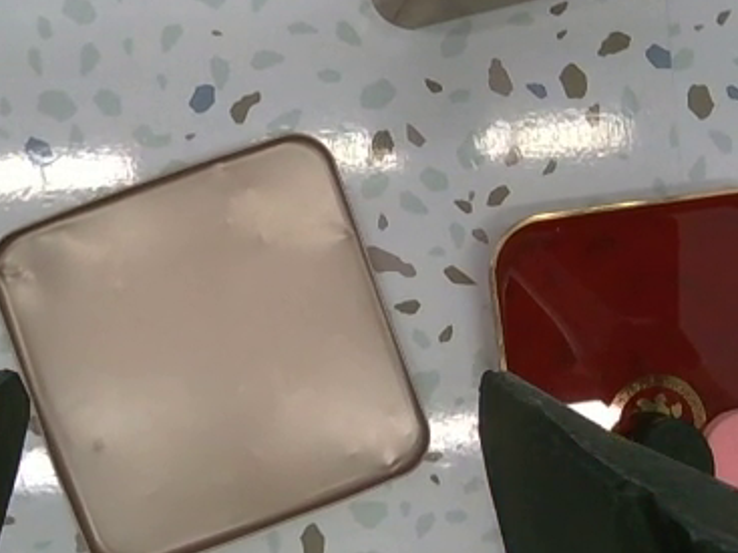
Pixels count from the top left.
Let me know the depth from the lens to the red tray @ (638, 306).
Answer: Depth: 0.417 m.
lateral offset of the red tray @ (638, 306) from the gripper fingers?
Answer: Best guess: 0.194 m to the right.
